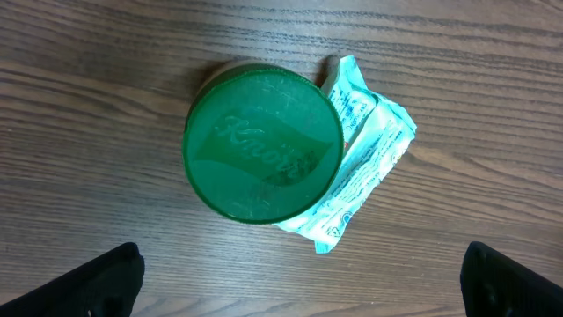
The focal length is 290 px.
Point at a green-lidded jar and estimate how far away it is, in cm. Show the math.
Location: (262, 144)
Opposite edges: (232, 218), (291, 71)
Size in pixels = sqrt((291 - 232)**2 + (218 - 71)**2) = 158 px
Physical size ~ 6.4 cm
Distance from the camera = focal length * physical size / size in pixels = 290 * 6.4 / 158 = 11.7 cm
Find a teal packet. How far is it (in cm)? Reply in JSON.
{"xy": [378, 123], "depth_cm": 17.4}
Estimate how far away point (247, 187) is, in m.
0.118
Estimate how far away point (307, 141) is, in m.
0.116
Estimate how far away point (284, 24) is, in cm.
17.8
